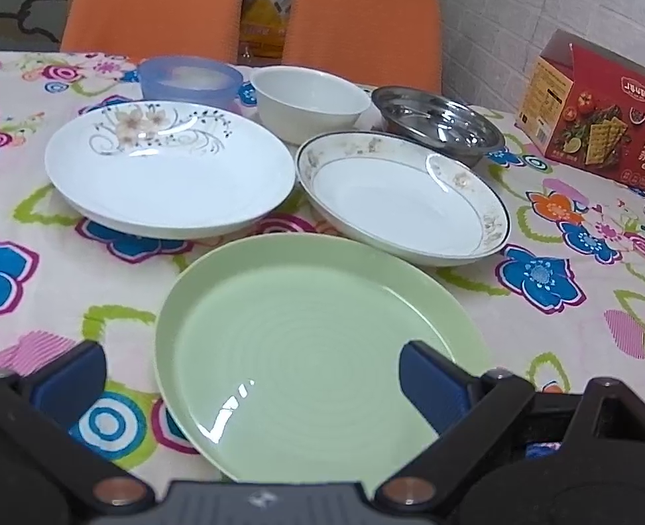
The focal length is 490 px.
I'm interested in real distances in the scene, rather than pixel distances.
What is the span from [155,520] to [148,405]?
18.0 cm

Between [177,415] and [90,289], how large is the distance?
0.108 meters

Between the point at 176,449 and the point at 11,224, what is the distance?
195mm

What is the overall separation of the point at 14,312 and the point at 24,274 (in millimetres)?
31

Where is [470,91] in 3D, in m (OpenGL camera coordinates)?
(0.400, 0.441, -1.213)

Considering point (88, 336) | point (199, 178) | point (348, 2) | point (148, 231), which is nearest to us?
point (88, 336)

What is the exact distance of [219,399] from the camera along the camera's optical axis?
0.762 feet

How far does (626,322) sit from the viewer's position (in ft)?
1.209

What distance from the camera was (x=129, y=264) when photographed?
0.942 feet

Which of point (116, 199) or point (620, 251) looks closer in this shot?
point (116, 199)

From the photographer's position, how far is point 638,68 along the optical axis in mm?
601

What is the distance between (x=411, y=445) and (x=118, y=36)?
3.194 ft

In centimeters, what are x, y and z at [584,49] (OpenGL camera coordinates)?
(36.3, 27.6, -55.5)

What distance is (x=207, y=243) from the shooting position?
32.0cm

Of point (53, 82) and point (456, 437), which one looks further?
point (53, 82)

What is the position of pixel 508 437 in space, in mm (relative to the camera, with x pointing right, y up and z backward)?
(35, -33, -84)

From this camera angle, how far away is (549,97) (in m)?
0.606

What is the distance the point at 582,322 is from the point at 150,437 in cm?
32.1

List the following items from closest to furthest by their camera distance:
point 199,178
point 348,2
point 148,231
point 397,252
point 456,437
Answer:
point 456,437
point 148,231
point 397,252
point 199,178
point 348,2

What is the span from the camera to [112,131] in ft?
1.227

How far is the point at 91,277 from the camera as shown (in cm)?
27.0

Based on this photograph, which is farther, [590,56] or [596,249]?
[590,56]

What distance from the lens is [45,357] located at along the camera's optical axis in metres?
0.219
